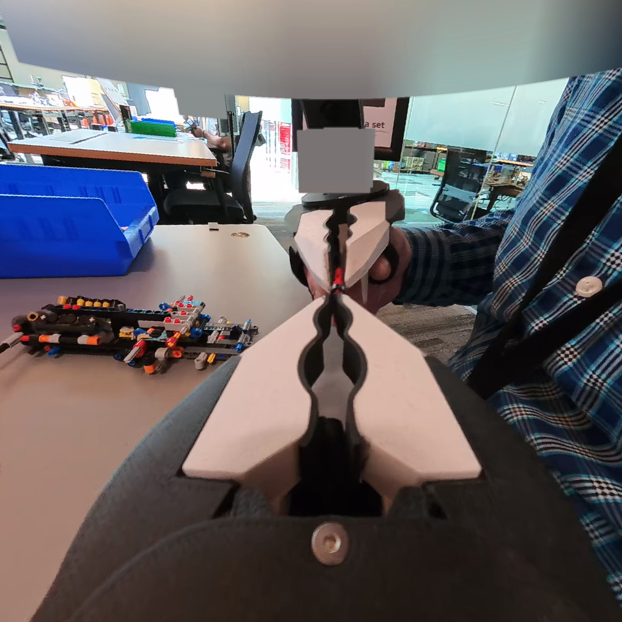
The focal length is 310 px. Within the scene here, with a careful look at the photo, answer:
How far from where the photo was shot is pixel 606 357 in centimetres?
12.5

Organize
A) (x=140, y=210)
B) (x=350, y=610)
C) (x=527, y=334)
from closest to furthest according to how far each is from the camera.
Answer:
1. (x=350, y=610)
2. (x=527, y=334)
3. (x=140, y=210)

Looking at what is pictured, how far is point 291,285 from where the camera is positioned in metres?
0.457

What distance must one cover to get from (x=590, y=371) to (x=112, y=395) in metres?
0.317

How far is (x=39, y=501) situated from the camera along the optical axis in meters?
0.185

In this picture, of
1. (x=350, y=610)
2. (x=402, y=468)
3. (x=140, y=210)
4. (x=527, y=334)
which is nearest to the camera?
(x=350, y=610)

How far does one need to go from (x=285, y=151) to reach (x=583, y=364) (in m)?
5.452

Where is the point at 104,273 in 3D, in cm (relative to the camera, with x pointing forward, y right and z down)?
(43.6, -27.1, -4.8)

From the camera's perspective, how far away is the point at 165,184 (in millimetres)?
2227

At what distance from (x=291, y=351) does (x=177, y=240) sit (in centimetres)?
55.9

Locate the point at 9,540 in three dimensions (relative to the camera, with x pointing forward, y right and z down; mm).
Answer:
(167, -158, 122)

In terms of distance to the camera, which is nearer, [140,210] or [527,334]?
[527,334]

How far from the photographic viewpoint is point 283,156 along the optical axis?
5.032 m

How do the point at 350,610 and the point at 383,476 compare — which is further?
the point at 383,476

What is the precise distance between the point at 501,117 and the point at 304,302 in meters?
3.264

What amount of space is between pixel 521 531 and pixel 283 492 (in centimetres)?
4.9

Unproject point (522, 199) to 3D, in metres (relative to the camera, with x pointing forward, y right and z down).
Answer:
(0.235, 0.167, -0.087)

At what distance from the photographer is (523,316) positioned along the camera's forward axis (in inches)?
6.88

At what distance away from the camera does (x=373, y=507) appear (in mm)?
178

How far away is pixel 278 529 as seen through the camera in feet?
0.161

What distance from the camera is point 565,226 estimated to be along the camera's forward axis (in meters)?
0.154

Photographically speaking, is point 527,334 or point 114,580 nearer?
point 114,580

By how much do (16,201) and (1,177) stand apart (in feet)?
0.761
